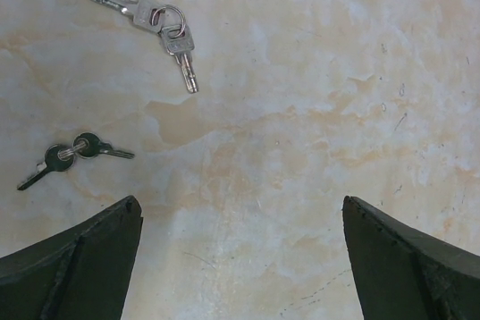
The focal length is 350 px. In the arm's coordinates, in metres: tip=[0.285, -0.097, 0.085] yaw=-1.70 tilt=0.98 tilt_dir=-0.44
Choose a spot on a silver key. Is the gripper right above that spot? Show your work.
Silver key: pixel (179, 46)
Where the gripper would land: (195, 196)
Offset right in the picture ≈ -0.013 m
Offset up in the picture ≈ 0.089 m
Picture right, in the arm's axes = (cos(yaw), sin(yaw)) = (cos(-1.70), sin(-1.70)) = (-0.129, -0.992)
Picture up, in the arm's axes = (-sin(yaw), cos(yaw)) = (0.992, -0.129)
Move = offset right × picture right + offset up × picture up = -0.013 × (-0.129, -0.992) + 0.089 × (0.992, -0.129) = (0.090, 0.001) m
Goal = tip + move = (0.285, -0.097) + (0.090, 0.001) = (0.375, -0.096) m
Length of the move = √(0.090² + 0.001²) = 0.090 m
Lined up (within 0.02 m)? 0.090 ≥ 0.02, so no
